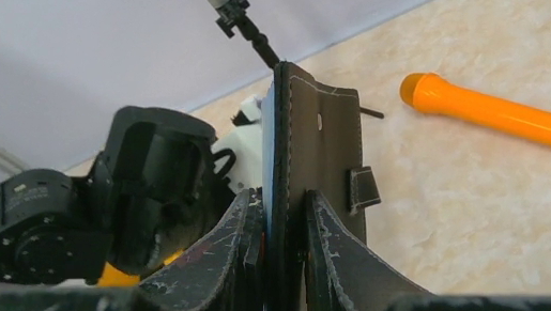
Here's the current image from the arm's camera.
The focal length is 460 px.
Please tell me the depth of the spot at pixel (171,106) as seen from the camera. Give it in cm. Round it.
~92cm

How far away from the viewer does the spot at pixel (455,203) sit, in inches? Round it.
~19in

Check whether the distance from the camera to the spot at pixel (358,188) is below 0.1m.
no

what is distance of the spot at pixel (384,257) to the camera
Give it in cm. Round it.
~48cm

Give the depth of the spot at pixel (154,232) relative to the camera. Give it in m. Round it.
~0.34m

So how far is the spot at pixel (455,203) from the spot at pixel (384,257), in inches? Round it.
~4in

